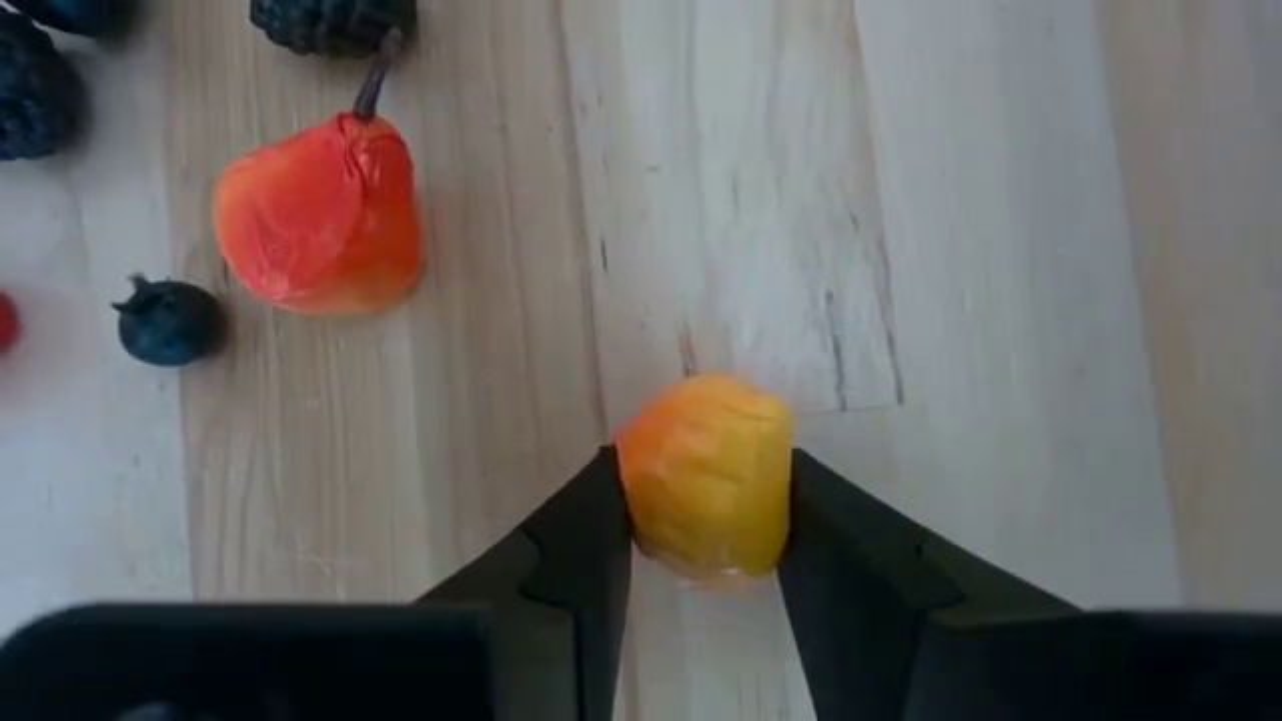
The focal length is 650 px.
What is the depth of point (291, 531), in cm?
11.6
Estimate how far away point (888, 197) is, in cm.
11.6
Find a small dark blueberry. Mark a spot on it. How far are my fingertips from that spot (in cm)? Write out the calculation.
Where the fingertips would meet: pixel (705, 475), depth ≈ 10.9 cm
Small dark blueberry: pixel (171, 313), depth ≈ 10.9 cm
Ahead = object depth - fingertip depth = 10.9 - 10.9 = 0.0 cm
Right of the fingertips ≈ -9.0 cm
Down from the fingertips ≈ -2.7 cm
Total distance = √(ahead² + right² + down²) = √(0.0² + (-9.0)² + (-2.7)²) = 9.4 cm
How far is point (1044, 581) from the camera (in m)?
0.112
